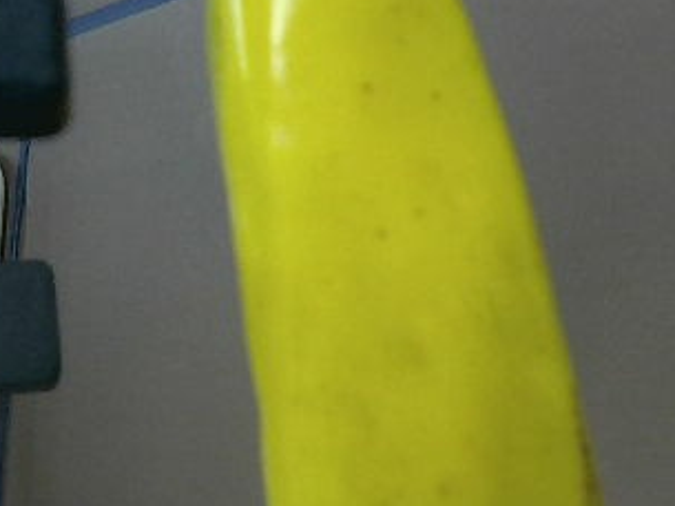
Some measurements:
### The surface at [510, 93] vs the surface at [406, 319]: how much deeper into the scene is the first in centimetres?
23.9 centimetres

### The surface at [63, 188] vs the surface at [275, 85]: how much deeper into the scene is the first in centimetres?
39.9 centimetres

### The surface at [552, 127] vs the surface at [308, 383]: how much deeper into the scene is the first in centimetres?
22.5 centimetres

